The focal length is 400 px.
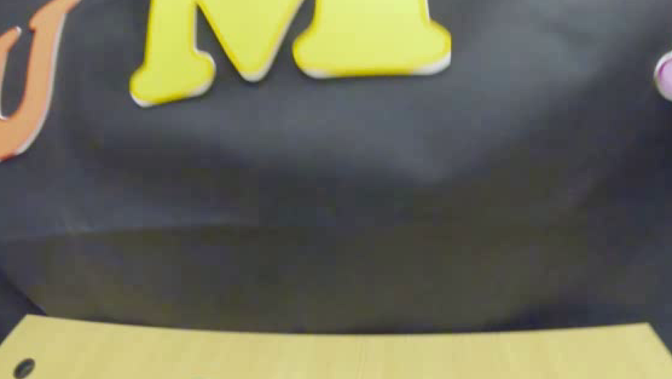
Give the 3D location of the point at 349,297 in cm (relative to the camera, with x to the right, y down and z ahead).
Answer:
(1.5, 14.6, 45.1)

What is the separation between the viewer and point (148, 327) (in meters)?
0.524

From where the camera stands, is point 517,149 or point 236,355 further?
point 236,355

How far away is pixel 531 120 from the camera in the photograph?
13.23 inches

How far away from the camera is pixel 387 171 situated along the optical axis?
0.382m

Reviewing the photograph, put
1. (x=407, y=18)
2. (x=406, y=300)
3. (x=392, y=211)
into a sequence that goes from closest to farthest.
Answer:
(x=407, y=18) < (x=392, y=211) < (x=406, y=300)

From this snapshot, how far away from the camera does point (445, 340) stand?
17.27 inches

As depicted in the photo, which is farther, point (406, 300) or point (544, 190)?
point (406, 300)

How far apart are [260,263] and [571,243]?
36.3 cm

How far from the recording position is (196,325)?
0.511m

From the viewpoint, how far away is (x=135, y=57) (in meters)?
0.388

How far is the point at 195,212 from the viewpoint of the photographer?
1.430 feet

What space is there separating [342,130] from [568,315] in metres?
0.384

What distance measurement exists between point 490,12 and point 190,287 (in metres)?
0.499

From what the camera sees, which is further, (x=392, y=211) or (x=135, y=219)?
(x=135, y=219)

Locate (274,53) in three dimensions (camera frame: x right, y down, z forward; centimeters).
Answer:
(-6.6, -15.7, 36.6)

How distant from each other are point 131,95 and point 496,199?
0.435 metres

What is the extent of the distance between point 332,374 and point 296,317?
0.335 feet

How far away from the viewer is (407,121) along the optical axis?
0.363 meters

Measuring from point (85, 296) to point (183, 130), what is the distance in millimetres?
368

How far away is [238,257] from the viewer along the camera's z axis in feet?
1.479

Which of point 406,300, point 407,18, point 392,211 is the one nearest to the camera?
point 407,18

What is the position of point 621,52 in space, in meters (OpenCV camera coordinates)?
(0.261, -0.180, 0.288)
